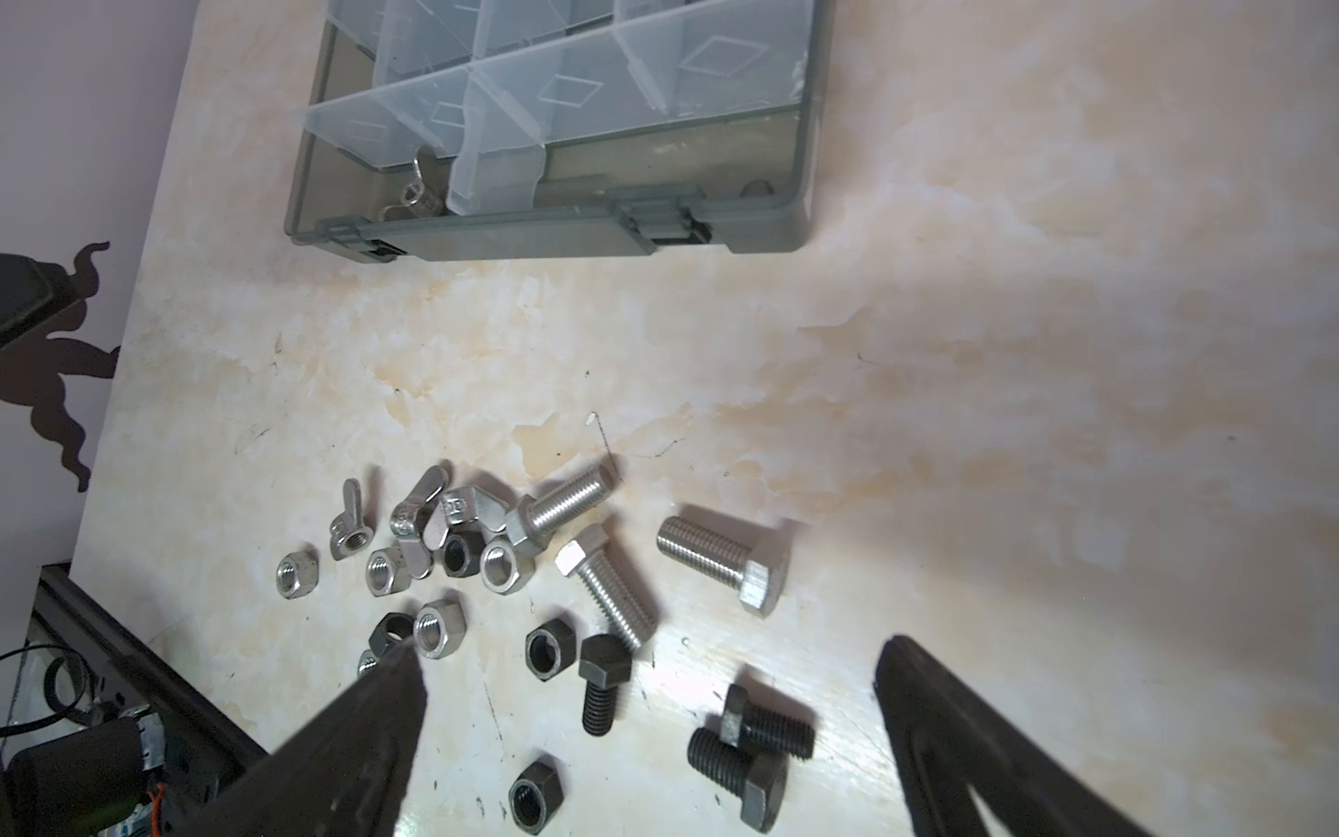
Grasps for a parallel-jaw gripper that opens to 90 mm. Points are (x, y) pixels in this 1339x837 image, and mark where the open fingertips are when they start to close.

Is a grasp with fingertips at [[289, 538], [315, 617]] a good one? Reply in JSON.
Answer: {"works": true}

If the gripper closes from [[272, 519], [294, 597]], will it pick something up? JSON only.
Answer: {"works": false, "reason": "slips"}

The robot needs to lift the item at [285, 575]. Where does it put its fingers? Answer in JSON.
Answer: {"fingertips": [[303, 534], [303, 614]]}

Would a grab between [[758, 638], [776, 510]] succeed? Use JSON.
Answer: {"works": true}

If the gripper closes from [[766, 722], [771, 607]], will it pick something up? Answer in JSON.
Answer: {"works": false, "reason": "finger_hits_object"}

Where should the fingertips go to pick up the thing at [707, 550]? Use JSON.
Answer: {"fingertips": [[715, 606], [728, 502]]}

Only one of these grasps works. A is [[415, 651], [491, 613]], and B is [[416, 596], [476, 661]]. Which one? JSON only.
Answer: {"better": "B", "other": "blocked"}

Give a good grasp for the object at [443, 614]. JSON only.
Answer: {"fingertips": [[420, 592], [473, 664]]}

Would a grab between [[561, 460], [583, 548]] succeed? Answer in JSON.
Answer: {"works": false, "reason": "blocked"}

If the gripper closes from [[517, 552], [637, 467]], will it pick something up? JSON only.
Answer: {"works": true}

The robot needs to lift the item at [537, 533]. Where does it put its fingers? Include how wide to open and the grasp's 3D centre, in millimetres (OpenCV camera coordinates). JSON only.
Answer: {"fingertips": [[521, 451], [557, 602]], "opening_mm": 70, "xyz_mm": [-55, 57, 228]}

